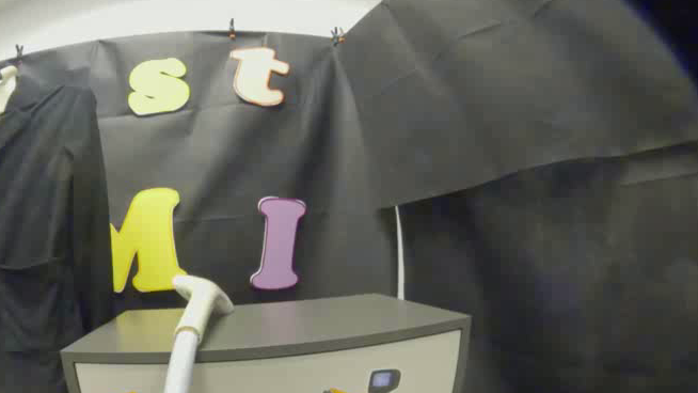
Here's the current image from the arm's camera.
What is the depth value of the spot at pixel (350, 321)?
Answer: 18.3 inches.
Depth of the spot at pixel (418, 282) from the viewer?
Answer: 39.2 inches.
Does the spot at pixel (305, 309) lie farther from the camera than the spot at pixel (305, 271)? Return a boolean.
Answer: False
